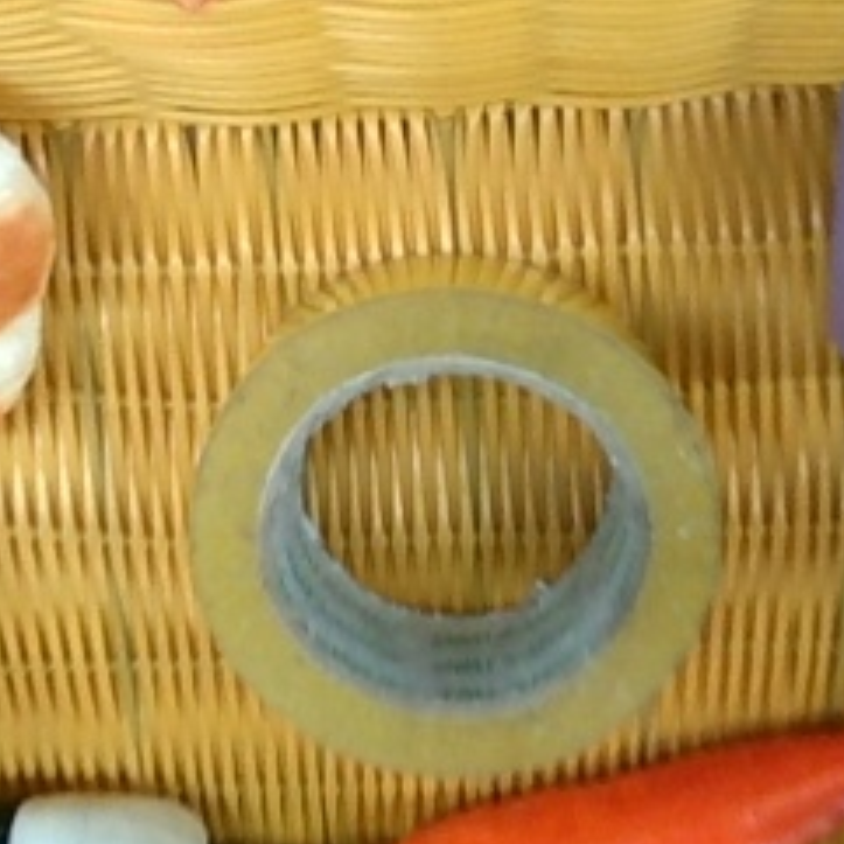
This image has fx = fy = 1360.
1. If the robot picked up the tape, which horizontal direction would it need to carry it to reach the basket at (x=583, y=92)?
Right
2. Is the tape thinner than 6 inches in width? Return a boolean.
True
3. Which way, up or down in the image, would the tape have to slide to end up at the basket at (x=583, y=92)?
Up
